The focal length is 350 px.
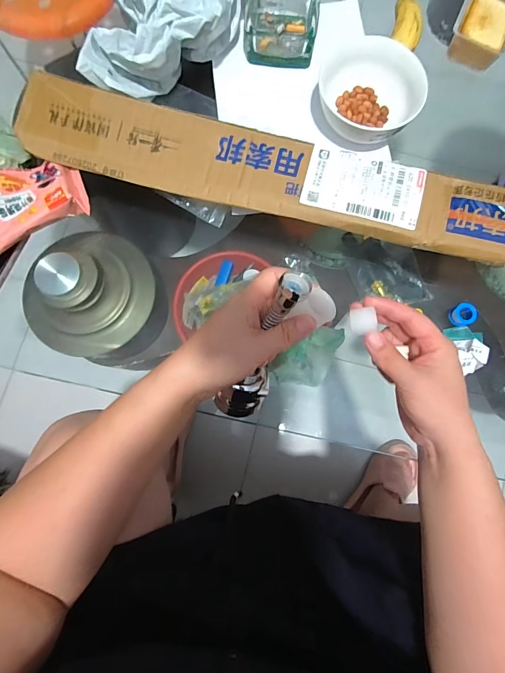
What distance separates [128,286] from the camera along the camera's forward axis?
48.5 cm

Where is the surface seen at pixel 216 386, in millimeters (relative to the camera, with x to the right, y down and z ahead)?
(-26, 37, 262)

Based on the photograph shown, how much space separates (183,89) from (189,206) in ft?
0.540

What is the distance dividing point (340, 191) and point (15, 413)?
34.86 inches

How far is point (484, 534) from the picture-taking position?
0.863 ft

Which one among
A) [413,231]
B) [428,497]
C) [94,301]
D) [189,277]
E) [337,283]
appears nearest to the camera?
[428,497]

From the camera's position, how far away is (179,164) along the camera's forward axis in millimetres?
398

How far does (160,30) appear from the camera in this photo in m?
0.364

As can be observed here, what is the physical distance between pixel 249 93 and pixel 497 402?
65.7 cm

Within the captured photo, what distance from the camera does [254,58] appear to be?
1.501 ft

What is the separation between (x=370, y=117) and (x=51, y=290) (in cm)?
44.3

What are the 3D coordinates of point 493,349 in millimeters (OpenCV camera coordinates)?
(422, 23, 591)

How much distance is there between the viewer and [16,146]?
40.2 cm

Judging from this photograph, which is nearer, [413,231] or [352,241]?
[413,231]

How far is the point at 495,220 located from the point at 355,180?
0.518 feet

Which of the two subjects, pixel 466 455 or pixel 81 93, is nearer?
pixel 466 455

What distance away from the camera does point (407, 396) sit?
0.922 ft

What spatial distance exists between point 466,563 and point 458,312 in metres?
0.251

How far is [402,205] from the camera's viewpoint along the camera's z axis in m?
0.373

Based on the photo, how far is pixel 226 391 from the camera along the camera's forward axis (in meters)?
0.347

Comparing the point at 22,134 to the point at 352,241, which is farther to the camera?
the point at 352,241

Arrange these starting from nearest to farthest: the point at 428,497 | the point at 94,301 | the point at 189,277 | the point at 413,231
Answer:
the point at 428,497 < the point at 413,231 < the point at 94,301 < the point at 189,277

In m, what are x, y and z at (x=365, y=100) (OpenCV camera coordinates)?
(0.143, -0.298, 0.434)
